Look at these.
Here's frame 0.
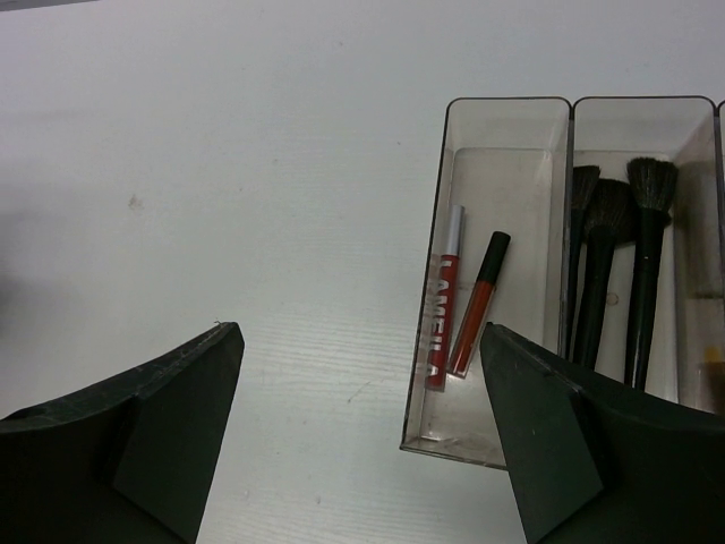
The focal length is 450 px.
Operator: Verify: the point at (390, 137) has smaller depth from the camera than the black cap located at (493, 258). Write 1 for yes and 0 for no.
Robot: 0
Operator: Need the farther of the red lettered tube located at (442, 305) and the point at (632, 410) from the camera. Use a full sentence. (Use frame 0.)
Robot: Comparing how far the red lettered tube located at (442, 305) and the point at (632, 410) are from the camera, the farther is the red lettered tube located at (442, 305).
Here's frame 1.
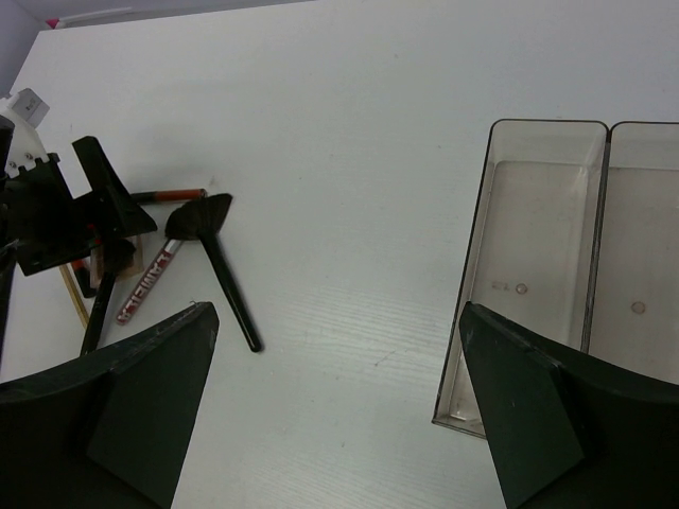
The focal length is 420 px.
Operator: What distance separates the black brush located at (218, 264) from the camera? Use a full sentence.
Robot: The depth of the black brush located at (218, 264) is 41.7 cm.
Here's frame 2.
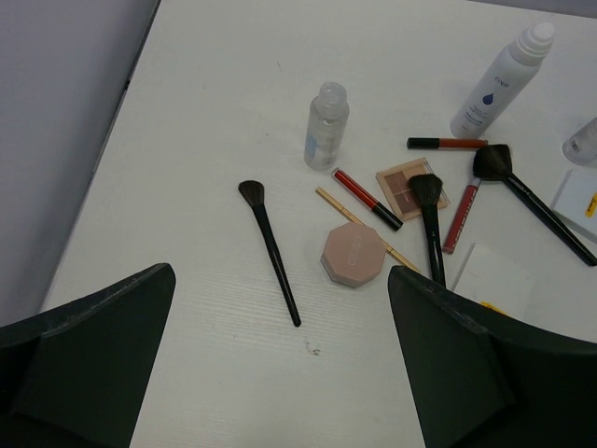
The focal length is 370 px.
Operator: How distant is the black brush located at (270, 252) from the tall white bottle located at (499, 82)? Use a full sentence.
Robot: The direct distance between the tall white bottle located at (499, 82) and the black brush located at (270, 252) works out to 30.1 cm.
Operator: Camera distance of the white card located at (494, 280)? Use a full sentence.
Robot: From where the picture was taken, the white card located at (494, 280) is about 40.2 cm away.
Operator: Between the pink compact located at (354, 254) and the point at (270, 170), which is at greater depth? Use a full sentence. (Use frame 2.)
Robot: Between the pink compact located at (354, 254) and the point at (270, 170), the more distant from the lens is the point at (270, 170).
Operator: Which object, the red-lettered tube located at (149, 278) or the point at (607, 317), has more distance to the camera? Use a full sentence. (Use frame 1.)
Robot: Of the red-lettered tube located at (149, 278) and the point at (607, 317), the one farther from the camera is the red-lettered tube located at (149, 278).
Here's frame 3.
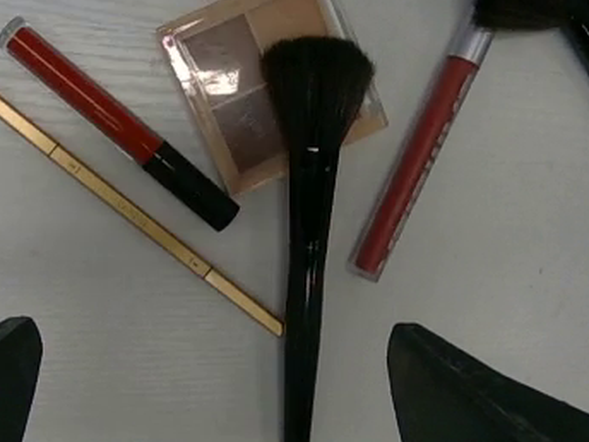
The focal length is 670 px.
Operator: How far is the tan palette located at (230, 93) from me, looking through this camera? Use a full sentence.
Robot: Measured from the camera, the tan palette located at (230, 93) is 24.9 cm away.
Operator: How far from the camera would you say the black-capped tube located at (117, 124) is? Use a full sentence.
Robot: The black-capped tube located at (117, 124) has a depth from the camera of 23.6 cm.
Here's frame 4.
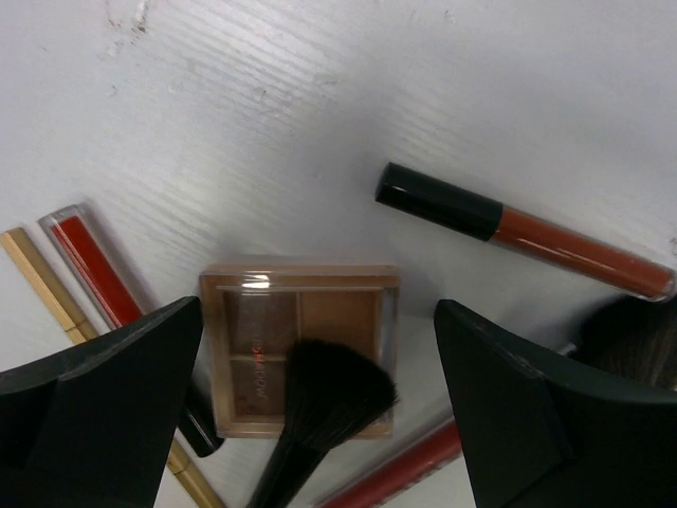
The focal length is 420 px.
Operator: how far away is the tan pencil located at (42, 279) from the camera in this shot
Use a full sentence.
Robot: The tan pencil located at (42, 279) is at a depth of 14.4 cm.
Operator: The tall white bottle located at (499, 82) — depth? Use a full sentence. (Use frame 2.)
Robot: Looking through the camera, the tall white bottle located at (499, 82) is about 37.9 cm away.
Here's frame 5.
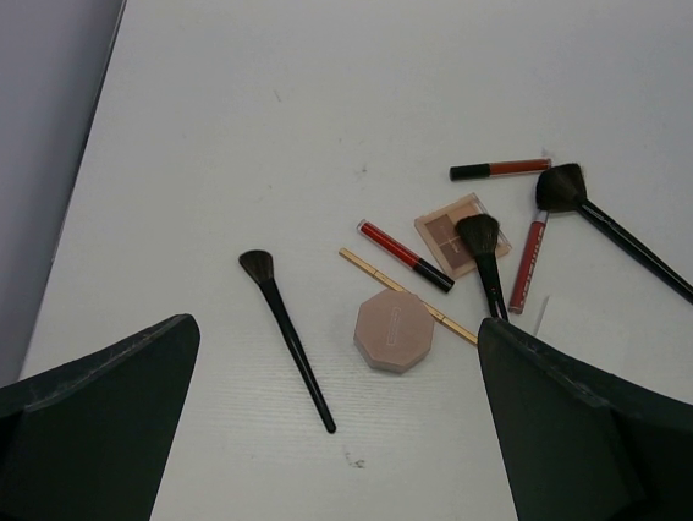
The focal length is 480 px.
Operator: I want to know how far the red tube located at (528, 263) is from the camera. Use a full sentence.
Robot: The red tube located at (528, 263) has a depth from the camera of 42.8 cm.
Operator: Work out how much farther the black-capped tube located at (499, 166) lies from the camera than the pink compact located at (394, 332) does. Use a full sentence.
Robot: The range offset of the black-capped tube located at (499, 166) beyond the pink compact located at (394, 332) is 8.5 cm.
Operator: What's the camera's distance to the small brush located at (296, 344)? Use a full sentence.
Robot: The small brush located at (296, 344) has a depth from the camera of 40.2 cm.
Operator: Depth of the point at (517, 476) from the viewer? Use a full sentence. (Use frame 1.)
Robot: From the lens, the point at (517, 476) is about 10.0 cm away.
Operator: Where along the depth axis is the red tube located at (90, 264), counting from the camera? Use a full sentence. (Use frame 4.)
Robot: Relative to the camera, the red tube located at (90, 264) sits at a depth of 13.7 cm.
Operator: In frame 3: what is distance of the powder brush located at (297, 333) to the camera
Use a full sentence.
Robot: The powder brush located at (297, 333) sits 26.2 cm from the camera.
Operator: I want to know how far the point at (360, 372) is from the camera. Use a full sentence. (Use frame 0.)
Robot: As far as I can tell, the point at (360, 372) is 31.9 cm from the camera.
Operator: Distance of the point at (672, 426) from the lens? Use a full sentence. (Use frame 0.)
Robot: Along the camera's viewing axis, the point at (672, 426) is 6.2 cm out.
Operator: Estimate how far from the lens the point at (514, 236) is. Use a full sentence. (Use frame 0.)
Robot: Seen from the camera, the point at (514, 236) lies at a depth of 32.2 cm.
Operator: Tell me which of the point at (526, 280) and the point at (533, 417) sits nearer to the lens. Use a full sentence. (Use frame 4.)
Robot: Comparing the point at (526, 280) with the point at (533, 417), the nearer to the camera is the point at (533, 417).
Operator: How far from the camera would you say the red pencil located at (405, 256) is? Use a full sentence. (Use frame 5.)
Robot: Seen from the camera, the red pencil located at (405, 256) lies at a depth of 43.2 cm.
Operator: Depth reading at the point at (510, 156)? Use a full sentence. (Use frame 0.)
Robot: The photo places the point at (510, 156) at a depth of 33.9 cm.
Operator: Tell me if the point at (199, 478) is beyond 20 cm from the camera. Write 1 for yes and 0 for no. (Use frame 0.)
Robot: 0
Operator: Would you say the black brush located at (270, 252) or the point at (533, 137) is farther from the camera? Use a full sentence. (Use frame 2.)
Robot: Of the black brush located at (270, 252) and the point at (533, 137), the camera is farther from the point at (533, 137).
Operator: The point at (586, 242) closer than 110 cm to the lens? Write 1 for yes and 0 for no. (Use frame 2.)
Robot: 1
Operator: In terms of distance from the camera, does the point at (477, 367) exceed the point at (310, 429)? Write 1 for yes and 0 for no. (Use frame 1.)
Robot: 0
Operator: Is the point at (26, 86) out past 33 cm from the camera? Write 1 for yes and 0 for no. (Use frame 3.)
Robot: 0
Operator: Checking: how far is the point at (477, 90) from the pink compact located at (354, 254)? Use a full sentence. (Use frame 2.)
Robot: The pink compact located at (354, 254) lies at a distance from the point at (477, 90) of about 23.9 cm.
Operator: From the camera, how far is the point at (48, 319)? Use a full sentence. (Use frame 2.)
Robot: The depth of the point at (48, 319) is 8.7 cm.
